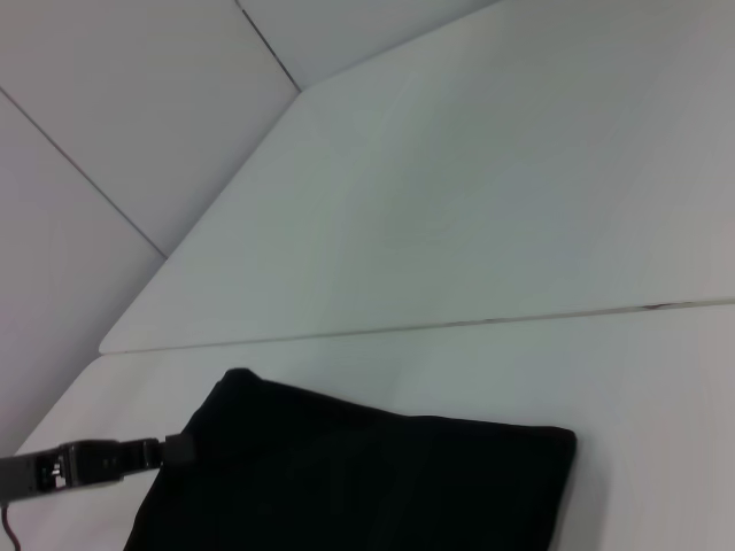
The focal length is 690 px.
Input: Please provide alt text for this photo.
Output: A dark gripper reaches in from the lower left toward a black, cloth-like item on a white surface with thin seams.
Input: how far the point at pixel [369, 482] from the point at [211, 309]
In inches, please.
Output: 15.7 inches
Input: The point at pixel [369, 482] — depth, in inches?
Output: 17.1 inches
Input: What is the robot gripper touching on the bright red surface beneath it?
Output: The surface is white rather than red, and the gripper is at the edge of a black, cloth-like item.
Input: I need to know: is the point at [211, 309] over 44 inches from the camera? Answer yes or no.
Output: No
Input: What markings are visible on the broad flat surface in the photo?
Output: Thin, dark seam lines run across the otherwise plain surface.
Input: What is the depth value of the point at [182, 371], in inches?
Output: 27.8 inches
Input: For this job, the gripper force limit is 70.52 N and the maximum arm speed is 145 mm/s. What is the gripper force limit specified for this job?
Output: The specified gripper force limit is 70.52 N.
